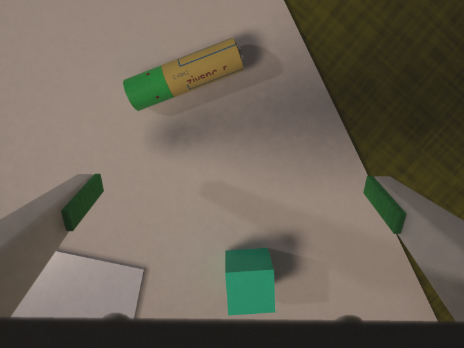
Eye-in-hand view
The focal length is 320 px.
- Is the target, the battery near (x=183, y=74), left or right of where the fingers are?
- Left
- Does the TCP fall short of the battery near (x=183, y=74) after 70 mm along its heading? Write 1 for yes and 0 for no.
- 0
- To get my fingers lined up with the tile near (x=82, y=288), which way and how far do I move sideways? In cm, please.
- Left: 7.8 cm
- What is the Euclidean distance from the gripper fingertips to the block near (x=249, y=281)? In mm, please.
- 50 mm
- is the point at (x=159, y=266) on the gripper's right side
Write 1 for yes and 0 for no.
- 0
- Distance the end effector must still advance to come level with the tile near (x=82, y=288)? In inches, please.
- 0.5 in
